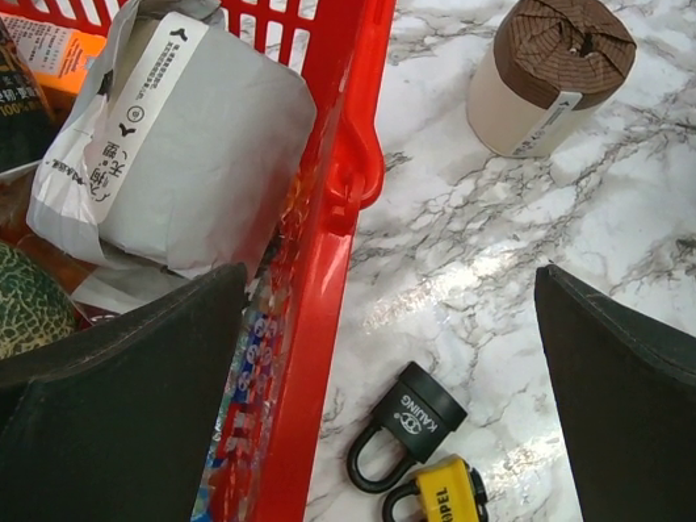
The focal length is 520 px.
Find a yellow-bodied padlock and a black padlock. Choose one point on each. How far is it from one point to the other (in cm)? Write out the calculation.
Yellow-bodied padlock: at (449, 489), depth ≈ 34.7 cm
Black padlock: at (416, 410), depth ≈ 36.2 cm
Offset in the image plane ≈ 5.3 cm
Depth offset = 36.2 - 34.7 = 1.5 cm
Distance = √(offset in the image plane² + depth offset²) = √(5.3² + 1.5²) = 5.5 cm
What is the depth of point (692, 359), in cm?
7.9
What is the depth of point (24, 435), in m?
0.065
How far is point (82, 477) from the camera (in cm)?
7.7
